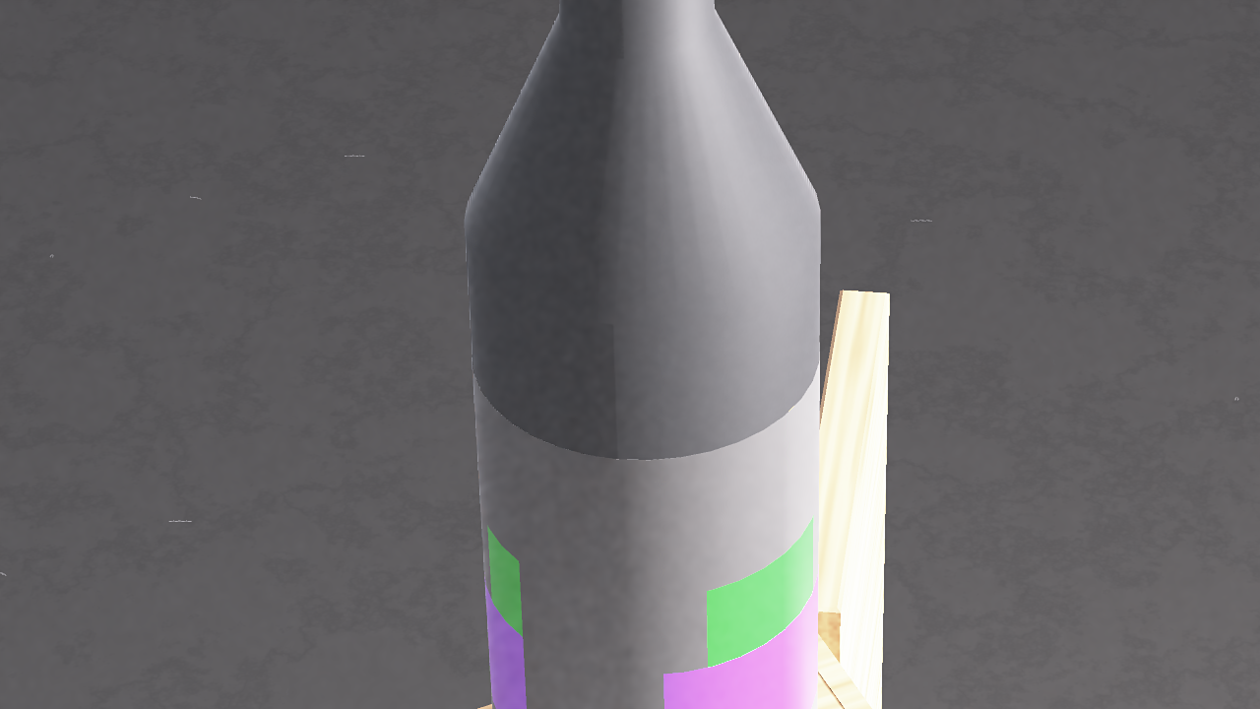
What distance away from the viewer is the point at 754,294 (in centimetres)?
86.1

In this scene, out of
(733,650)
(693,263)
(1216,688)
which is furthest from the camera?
(1216,688)

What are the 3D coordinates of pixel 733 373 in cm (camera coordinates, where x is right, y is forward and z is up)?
(2.2, 86.9, -0.4)

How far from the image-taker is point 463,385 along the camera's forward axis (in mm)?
1966

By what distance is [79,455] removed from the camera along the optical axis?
1932mm

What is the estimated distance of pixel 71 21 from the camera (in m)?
2.220

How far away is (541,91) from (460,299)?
45.90 inches

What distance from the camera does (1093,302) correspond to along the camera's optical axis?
200.6 cm

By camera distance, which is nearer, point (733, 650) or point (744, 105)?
point (744, 105)

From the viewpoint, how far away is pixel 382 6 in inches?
87.59

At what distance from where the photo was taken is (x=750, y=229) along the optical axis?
2.817 feet

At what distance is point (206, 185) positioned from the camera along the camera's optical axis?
2099mm

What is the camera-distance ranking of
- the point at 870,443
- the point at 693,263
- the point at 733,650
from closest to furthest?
the point at 693,263 < the point at 733,650 < the point at 870,443

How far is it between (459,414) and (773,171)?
1.093m

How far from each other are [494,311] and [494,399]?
0.98 inches

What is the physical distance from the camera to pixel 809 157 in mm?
2106

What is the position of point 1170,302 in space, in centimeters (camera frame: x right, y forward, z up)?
(26.1, 200.4, 2.5)

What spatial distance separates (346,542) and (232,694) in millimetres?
109

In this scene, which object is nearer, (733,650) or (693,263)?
(693,263)

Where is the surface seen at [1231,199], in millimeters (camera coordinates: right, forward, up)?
(300, 2070, 77)

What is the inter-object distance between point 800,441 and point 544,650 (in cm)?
7.6

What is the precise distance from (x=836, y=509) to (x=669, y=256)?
255 millimetres

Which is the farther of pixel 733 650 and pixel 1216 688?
pixel 1216 688
